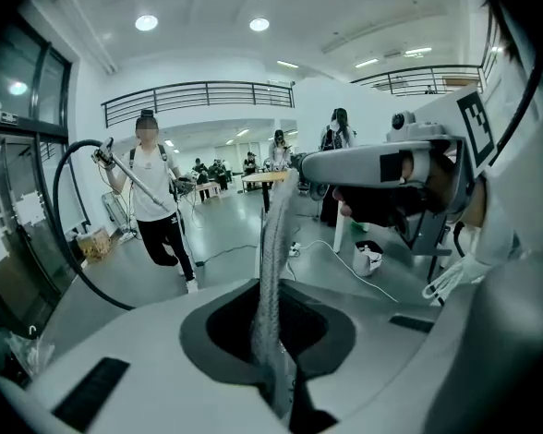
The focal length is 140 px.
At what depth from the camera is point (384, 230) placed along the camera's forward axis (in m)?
1.860

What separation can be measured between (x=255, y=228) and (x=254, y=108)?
4169mm

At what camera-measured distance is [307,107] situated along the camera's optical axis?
4122mm

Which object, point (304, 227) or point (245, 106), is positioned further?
point (245, 106)

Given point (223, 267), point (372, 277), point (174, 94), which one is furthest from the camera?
point (174, 94)

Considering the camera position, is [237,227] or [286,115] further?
[286,115]

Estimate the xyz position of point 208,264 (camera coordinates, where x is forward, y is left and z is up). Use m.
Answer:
(1.595, 0.782, -0.602)

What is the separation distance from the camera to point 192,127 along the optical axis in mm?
3590

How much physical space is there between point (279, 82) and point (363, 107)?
3509 millimetres

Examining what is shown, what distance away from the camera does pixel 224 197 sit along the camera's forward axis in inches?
183.20

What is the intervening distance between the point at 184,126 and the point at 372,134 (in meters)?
5.313

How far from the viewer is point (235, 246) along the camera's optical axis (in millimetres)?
1937

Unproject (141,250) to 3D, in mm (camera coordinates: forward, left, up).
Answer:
(1884, 2302, -633)

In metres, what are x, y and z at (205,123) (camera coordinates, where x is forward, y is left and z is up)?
(3.492, 2.002, 2.887)

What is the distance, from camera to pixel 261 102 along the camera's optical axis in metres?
4.107

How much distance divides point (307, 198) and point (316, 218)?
114.1cm

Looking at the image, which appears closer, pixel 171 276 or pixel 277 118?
pixel 171 276

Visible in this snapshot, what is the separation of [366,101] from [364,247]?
12.899 ft

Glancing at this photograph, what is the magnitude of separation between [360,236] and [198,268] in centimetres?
221.2

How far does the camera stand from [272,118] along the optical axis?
14.266 ft

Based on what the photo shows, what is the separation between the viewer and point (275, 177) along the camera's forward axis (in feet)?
6.999

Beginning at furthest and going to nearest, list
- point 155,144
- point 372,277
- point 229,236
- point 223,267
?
point 229,236 → point 223,267 → point 372,277 → point 155,144

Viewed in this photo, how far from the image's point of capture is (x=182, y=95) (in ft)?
9.217
